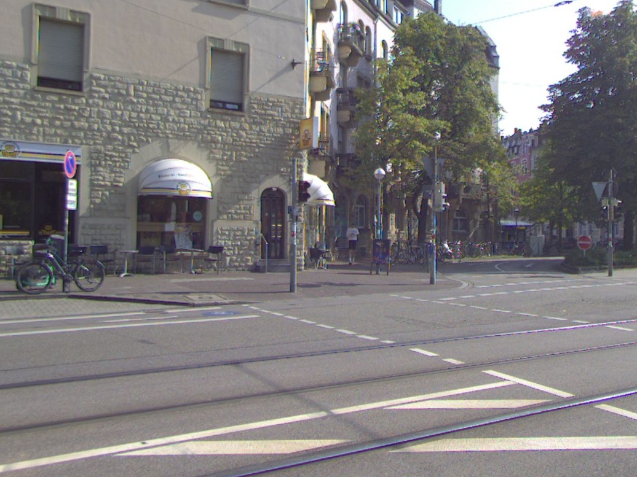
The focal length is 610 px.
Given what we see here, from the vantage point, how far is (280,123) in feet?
69.2

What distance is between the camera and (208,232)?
1992 cm

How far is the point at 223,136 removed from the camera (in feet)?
65.8

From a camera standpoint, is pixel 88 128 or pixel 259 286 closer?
pixel 259 286

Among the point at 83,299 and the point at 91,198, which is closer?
the point at 83,299

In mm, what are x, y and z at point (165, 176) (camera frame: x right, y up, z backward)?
(-4492, 1769, -18176)

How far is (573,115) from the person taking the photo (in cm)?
2972

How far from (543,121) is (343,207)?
13.5m

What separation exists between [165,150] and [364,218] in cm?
2074

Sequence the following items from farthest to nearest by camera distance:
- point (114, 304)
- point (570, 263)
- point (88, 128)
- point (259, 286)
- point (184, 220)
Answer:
point (570, 263), point (184, 220), point (88, 128), point (259, 286), point (114, 304)

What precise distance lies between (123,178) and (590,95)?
23377 millimetres

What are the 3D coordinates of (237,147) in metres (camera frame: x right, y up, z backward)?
(-2.68, 2.93, -20.32)

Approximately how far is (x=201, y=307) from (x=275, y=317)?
8.03 feet

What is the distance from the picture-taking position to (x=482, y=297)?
44.7 ft

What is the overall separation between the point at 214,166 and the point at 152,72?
132 inches

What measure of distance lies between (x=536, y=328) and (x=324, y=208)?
2304 cm

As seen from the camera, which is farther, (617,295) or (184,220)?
(184,220)

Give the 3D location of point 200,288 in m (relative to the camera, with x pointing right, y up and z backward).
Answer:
(-2.82, -1.14, -14.93)

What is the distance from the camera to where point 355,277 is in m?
18.7

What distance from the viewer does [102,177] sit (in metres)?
18.2

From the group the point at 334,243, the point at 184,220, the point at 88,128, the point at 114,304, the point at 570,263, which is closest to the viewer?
the point at 114,304

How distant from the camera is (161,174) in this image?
1820 centimetres

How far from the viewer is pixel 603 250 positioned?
27.2 meters
